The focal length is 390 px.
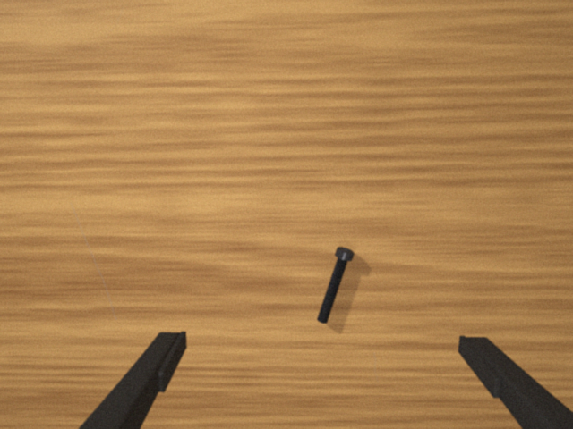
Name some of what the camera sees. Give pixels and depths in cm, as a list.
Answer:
- bolt (335, 282): 19.9 cm

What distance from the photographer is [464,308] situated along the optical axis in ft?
0.677

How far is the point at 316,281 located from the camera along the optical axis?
0.207 metres

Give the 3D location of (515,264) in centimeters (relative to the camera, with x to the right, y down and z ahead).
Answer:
(11.8, 2.6, 20.1)

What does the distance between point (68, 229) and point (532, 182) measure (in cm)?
23.9

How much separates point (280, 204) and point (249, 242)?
0.026 meters

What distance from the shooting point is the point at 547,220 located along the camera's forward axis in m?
0.196

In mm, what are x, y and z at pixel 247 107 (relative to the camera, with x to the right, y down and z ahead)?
(-19, -53, 191)

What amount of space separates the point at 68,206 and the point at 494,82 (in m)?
0.222

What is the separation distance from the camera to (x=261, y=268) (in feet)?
0.677

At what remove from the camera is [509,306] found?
0.673ft

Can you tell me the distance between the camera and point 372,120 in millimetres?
190

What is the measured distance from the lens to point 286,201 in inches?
7.84

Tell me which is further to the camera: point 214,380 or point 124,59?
point 214,380

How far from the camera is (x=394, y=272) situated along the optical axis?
20.4 cm

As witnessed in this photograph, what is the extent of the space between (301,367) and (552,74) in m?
0.194
